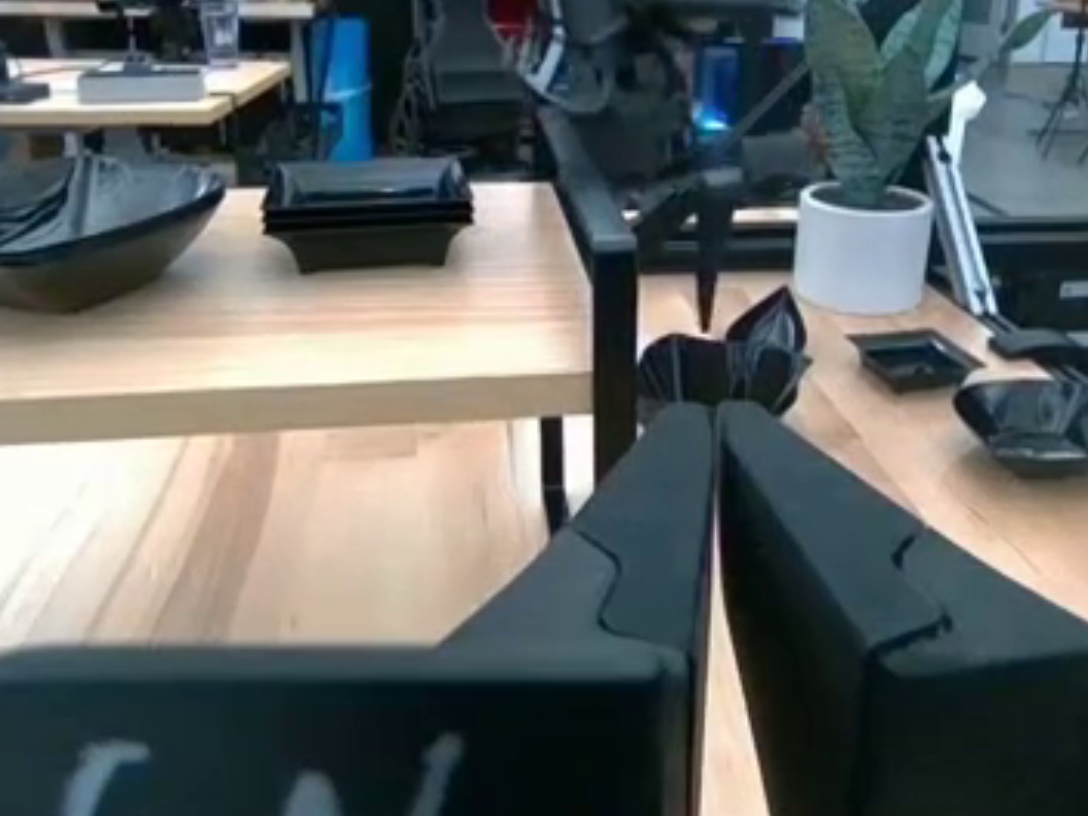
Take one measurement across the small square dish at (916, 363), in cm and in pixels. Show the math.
Physical size ≈ 7.2 cm
Edge pixels: (860, 361), (978, 361)
Size in the image = 978 − 860 = 118 px
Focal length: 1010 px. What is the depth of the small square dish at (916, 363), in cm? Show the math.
Depth = focal length × physical size / size in the image = 1010 × 7.2 / 118 = 61.6 cm
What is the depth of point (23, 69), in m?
2.039
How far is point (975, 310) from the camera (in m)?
0.712
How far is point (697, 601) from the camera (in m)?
0.067
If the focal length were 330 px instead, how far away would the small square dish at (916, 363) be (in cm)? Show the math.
Depth = focal length × physical size / size in the image = 330 × 7.2 / 118 = 20.1 cm
